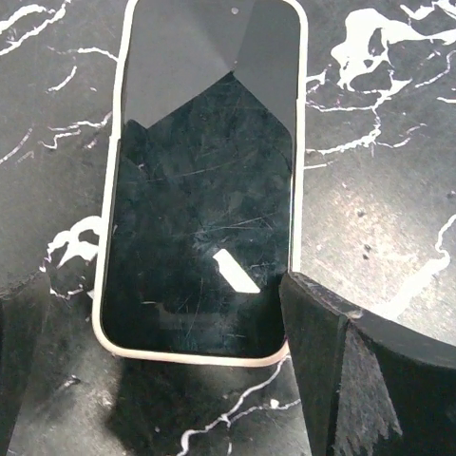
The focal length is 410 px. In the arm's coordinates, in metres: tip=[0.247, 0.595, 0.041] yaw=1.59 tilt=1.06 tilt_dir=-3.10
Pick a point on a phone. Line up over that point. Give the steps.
Phone: pixel (199, 247)
Where the gripper would land: (166, 283)
Gap right in the image ≈ 0.014 m
Gap up in the image ≈ 0.014 m
Image right, in the arm's axes = (cos(yaw), sin(yaw)) = (cos(1.59), sin(1.59)) = (-0.019, 1.000)
Image up, in the arm's axes = (-sin(yaw), cos(yaw)) = (-1.000, -0.019)
Move = gap right × image right + gap up × image up = 0.014 × (-0.019, 1.000) + 0.014 × (-1.000, -0.019) = (-0.014, 0.014) m
Goal = tip + move = (0.247, 0.595) + (-0.014, 0.014) = (0.233, 0.609) m
Length of the move = √((-0.014)² + 0.014²) = 0.01980 m
Lined up before moving (within 0.02 m)? 0.01980 < 0.02, so yes
